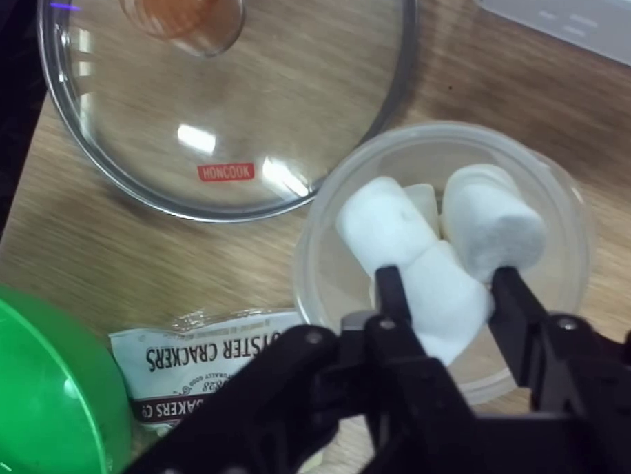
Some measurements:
Q1. Find the depth of the spot at 28,42.
(1) 50.5cm
(2) 16.2cm
(3) 28.6cm
(4) 9.2cm
A1. 3

Q2. Work out how far the marshmallow near 446,304 is from the camera's viewpoint.
(1) 38.2cm
(2) 61.2cm
(3) 23.8cm
(4) 14.9cm
A2. 4

Q3. Does the spot at 555,196 lie farther from the camera than the spot at 315,96?
(1) No
(2) Yes
A3. 1

Q4. Find the depth of the spot at 510,173.
(1) 34.4cm
(2) 139.3cm
(3) 17.1cm
(4) 69.2cm
A4. 3

Q5. How far from the camera would you say the spot at 612,175 is?
(1) 20.2cm
(2) 4.4cm
(3) 2.0cm
(4) 9.4cm
A5. 1

Q6. distance from camera to the spot at 625,65?
(1) 9.7cm
(2) 19.7cm
A6. 2

